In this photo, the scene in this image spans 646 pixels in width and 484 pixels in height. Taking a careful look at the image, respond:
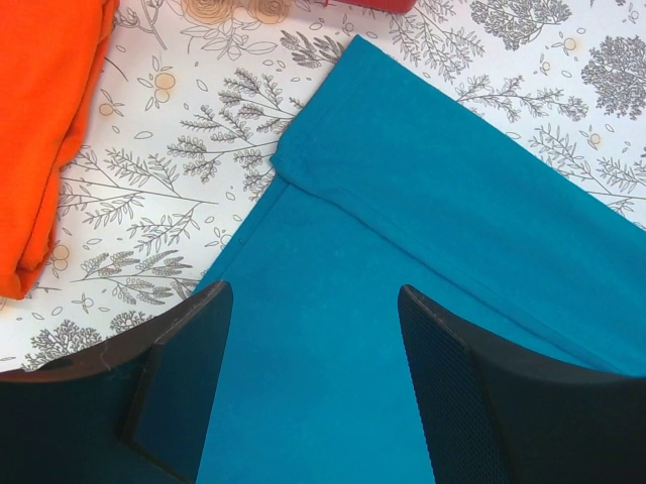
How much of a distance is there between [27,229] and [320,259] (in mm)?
174

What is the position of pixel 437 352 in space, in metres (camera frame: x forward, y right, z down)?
(0.100, 0.031, 0.027)

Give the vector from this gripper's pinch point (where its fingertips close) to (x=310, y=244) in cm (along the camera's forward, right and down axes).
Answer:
(11.5, -0.2, -1.9)

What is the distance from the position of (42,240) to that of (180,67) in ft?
0.457

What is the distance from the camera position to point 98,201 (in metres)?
0.255

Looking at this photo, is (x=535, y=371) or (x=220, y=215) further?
(x=220, y=215)

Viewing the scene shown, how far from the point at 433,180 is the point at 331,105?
0.086 metres

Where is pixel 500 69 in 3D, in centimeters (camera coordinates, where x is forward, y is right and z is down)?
(28.1, 13.3, -12.7)

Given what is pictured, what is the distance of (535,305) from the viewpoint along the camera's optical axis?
0.275 meters

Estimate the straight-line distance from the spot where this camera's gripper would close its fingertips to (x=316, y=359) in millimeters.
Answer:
128

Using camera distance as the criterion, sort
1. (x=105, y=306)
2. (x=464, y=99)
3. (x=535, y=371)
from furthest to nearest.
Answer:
(x=464, y=99) → (x=105, y=306) → (x=535, y=371)

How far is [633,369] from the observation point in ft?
0.921

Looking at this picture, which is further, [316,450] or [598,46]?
[598,46]

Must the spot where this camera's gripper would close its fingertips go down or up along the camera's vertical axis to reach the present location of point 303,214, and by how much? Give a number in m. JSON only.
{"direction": "up", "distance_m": 0.039}

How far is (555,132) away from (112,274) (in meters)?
0.323

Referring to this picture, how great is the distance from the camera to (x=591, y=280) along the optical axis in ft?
0.916

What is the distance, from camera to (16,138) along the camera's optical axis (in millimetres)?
227

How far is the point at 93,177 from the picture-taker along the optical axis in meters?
0.255

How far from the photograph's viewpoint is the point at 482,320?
0.274m

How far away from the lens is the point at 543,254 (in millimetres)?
276

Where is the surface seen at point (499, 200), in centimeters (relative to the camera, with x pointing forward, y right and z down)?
(27.4, 12.8, -3.2)

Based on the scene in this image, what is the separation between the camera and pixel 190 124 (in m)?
0.261

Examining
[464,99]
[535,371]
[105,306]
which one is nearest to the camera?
[535,371]

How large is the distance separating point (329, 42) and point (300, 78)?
33mm

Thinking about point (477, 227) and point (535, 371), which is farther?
point (477, 227)

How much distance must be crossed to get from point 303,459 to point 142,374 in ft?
0.719

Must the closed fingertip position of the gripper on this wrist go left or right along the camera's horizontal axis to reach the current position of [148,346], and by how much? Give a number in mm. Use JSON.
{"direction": "left", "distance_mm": 35}
